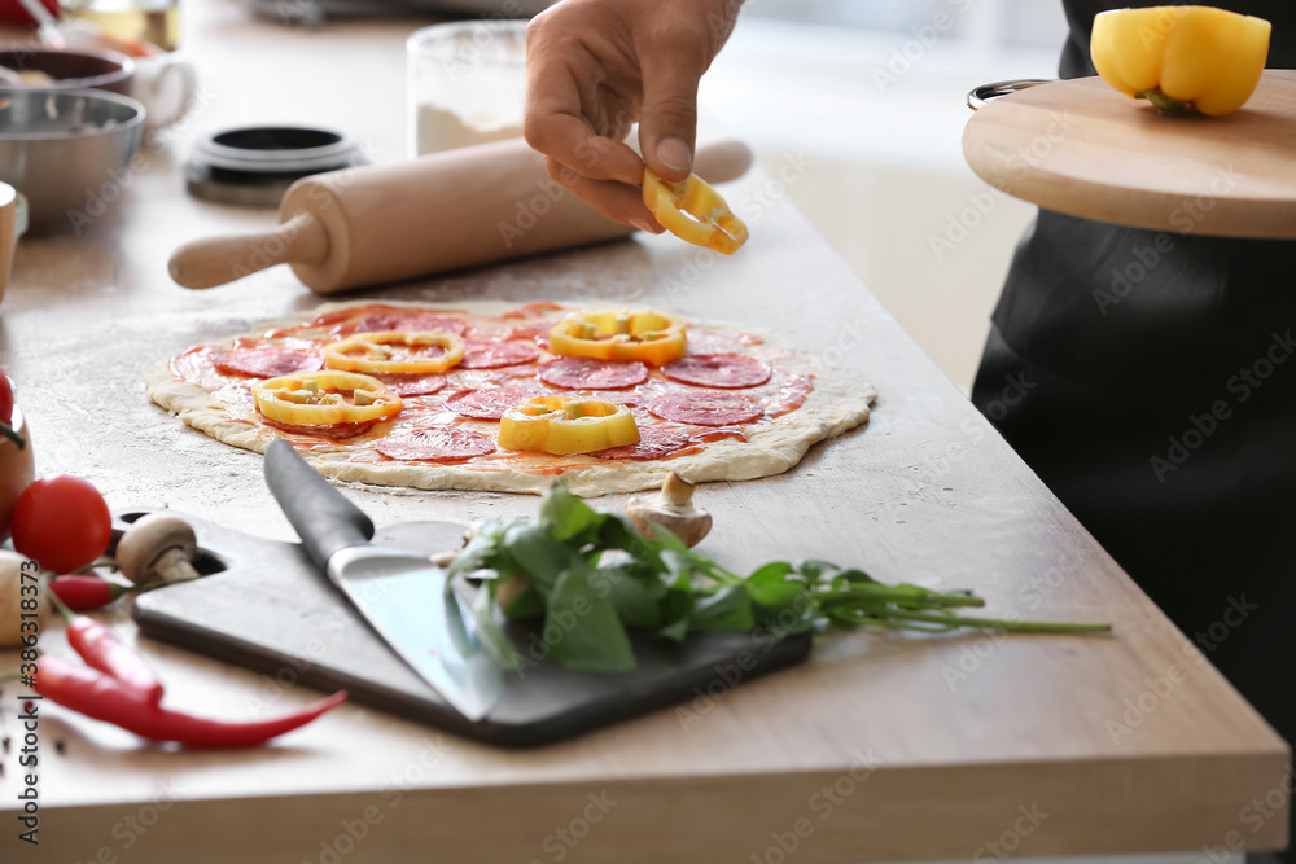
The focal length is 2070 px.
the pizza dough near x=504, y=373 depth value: 111.8 cm.
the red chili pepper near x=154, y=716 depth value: 74.2 cm.
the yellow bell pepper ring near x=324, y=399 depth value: 105.2 cm.
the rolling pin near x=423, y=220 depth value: 123.6 cm.
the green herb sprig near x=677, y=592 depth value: 77.9 cm.
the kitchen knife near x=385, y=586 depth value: 80.6 cm.
